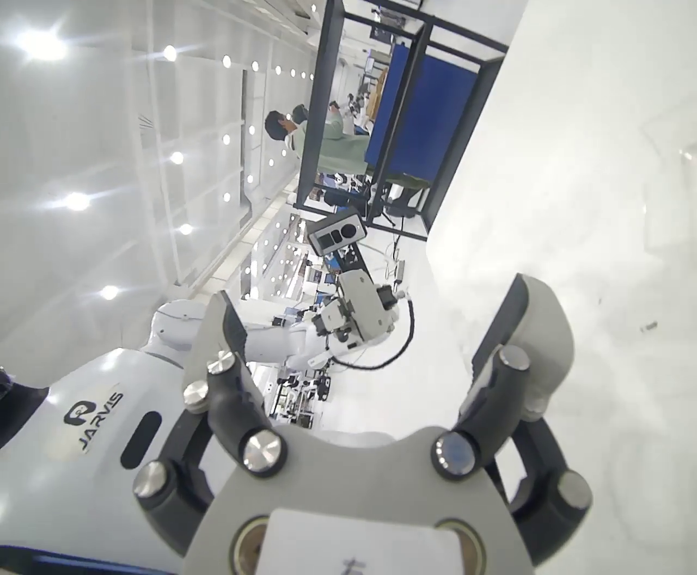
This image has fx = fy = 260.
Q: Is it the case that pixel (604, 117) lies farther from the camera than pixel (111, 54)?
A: No
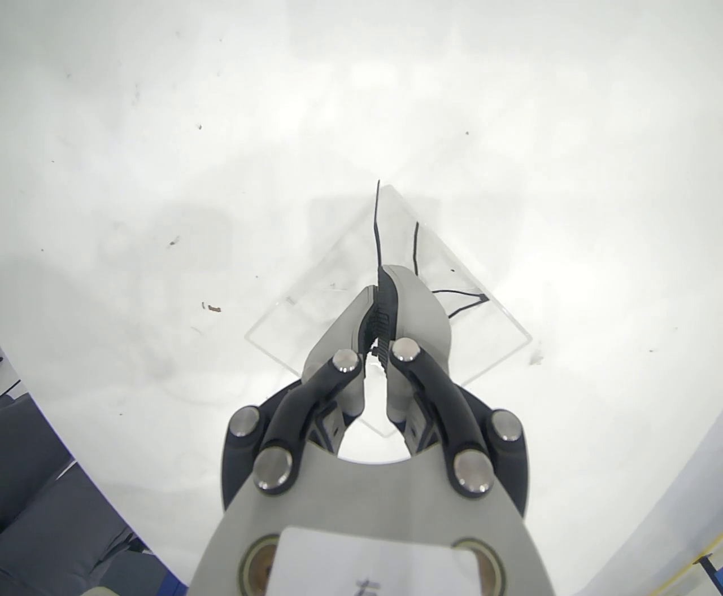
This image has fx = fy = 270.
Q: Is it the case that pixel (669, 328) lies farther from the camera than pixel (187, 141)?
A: Yes
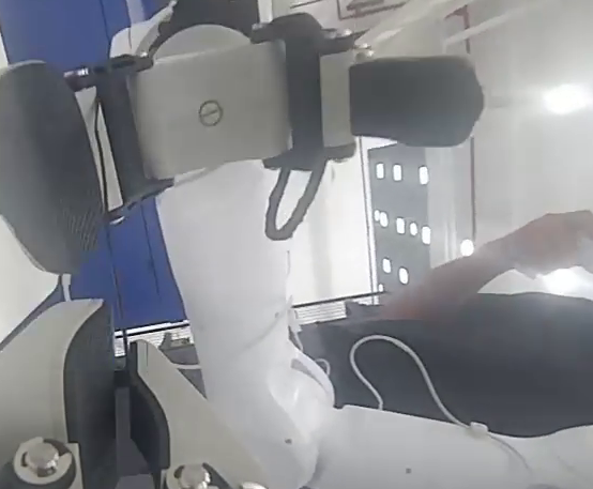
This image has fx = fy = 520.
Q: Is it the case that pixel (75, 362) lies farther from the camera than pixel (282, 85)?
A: No
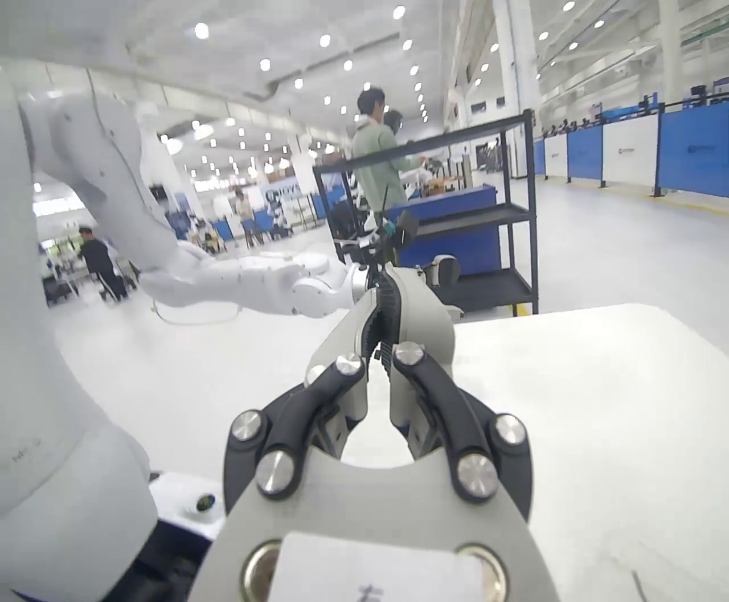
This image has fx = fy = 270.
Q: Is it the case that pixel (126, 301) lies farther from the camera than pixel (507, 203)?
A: Yes
